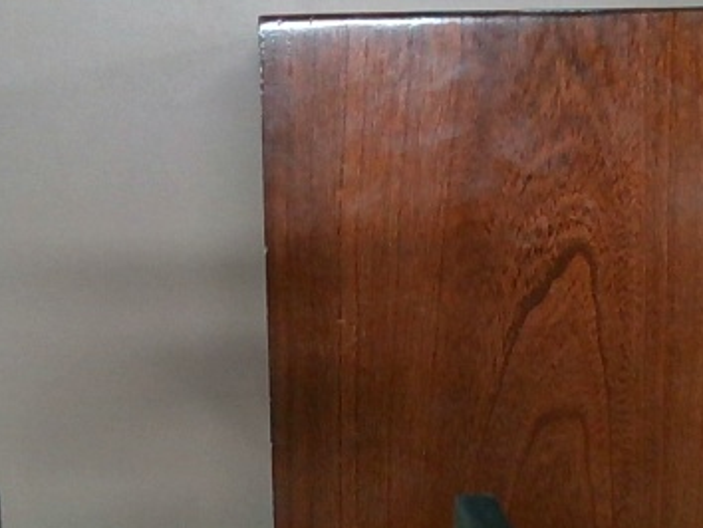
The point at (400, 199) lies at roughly 38cm from the camera.
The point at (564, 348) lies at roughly 41cm from the camera.
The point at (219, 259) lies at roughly 59cm from the camera.
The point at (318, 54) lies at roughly 36cm from the camera.
